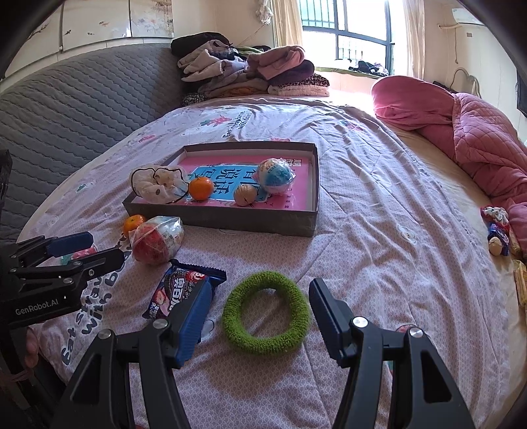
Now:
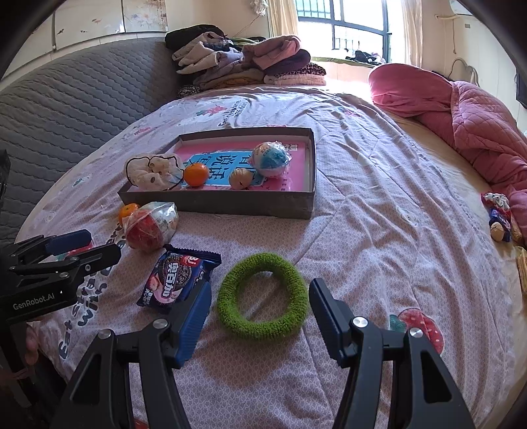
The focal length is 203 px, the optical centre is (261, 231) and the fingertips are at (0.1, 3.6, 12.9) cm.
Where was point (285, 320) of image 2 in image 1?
[287, 336]
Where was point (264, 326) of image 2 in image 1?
[268, 342]
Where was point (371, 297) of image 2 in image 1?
[369, 315]
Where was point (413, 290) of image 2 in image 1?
[410, 307]
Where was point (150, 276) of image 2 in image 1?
[156, 290]
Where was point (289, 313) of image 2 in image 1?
[291, 330]
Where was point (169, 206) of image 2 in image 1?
[175, 220]
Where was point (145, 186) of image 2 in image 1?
[150, 197]
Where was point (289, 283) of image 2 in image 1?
[292, 301]
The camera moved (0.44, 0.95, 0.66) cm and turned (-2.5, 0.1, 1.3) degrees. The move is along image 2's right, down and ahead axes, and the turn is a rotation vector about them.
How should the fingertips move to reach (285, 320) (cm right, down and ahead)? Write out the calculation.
Match in image 1: (287, 336)
Lens distortion: too large to triangulate
Depth by eye ≈ 13.7 cm
Right of the camera ≈ 1.7 cm
Down from the camera ≈ 6.5 cm
From the fingertips = (right, down, depth) − fingertips = (1.7, 6.5, 13.7) − (0.1, 3.6, 12.9) = (1.6, 2.9, 0.8) cm
Between the fingers? no
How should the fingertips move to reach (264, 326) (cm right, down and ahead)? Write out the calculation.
Match in image 1: (268, 342)
Lens distortion: too large to triangulate
Depth by eye ≈ 13.3 cm
Right of the camera ≈ 0.3 cm
Down from the camera ≈ 6.8 cm
From the fingertips = (right, down, depth) − fingertips = (0.3, 6.8, 13.3) − (0.1, 3.6, 12.9) = (0.2, 3.2, 0.4) cm
Between the fingers? no
